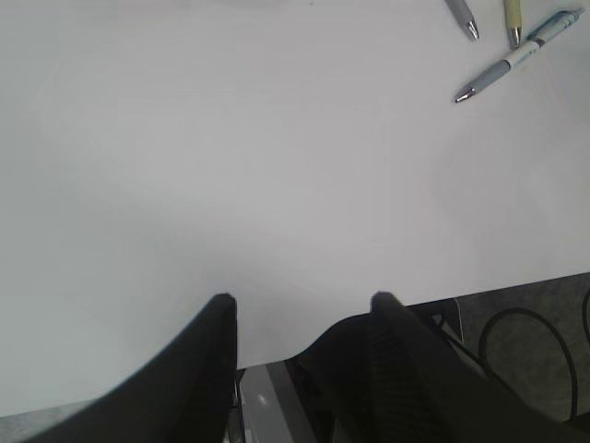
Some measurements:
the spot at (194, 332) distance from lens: 3.8 inches
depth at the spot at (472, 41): 15.5 inches
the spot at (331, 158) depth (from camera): 14.7 inches
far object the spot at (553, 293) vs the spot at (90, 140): the spot at (553, 293)
